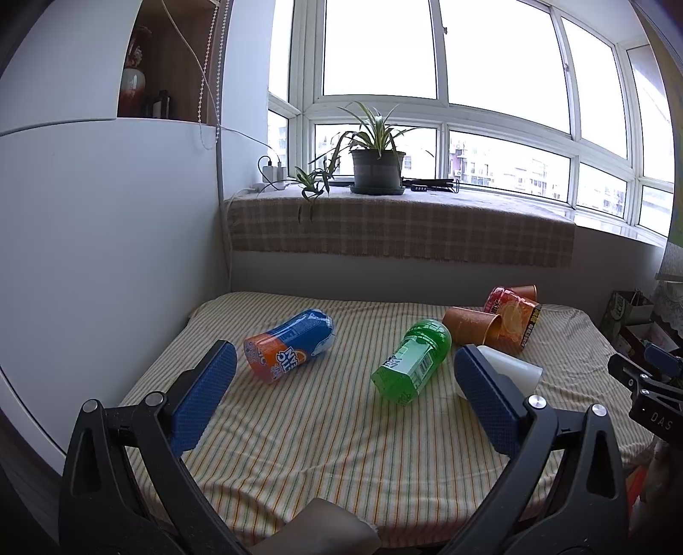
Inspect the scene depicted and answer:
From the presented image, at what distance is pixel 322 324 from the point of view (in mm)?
351

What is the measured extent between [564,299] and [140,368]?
1.022 meters

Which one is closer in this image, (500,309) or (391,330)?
(500,309)

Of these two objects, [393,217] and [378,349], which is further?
[393,217]

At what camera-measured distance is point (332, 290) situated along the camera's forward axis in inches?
24.84

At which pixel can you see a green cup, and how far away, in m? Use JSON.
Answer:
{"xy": [412, 361], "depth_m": 0.277}

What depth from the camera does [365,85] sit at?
42.05 inches

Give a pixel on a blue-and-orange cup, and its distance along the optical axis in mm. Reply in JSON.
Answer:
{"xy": [290, 344], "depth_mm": 313}

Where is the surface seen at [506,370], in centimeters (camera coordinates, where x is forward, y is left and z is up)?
(23.1, -17.8, -10.8)

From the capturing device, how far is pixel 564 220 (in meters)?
0.494

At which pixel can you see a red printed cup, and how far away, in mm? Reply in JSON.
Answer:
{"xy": [512, 316], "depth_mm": 345}

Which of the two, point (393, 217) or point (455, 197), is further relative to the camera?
point (455, 197)

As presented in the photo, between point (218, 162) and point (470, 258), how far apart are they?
642 millimetres

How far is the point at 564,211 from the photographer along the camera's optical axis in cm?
109.3

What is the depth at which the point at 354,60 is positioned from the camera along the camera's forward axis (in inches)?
39.82

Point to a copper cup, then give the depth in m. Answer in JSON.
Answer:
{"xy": [470, 327], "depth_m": 0.343}

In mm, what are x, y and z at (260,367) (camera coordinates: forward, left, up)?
(301, 101, -120)

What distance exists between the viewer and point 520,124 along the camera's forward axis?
97.8 cm

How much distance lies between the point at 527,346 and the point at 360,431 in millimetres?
322

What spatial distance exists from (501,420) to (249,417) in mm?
276

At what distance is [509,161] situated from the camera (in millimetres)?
1109

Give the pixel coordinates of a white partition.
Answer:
(107, 235)
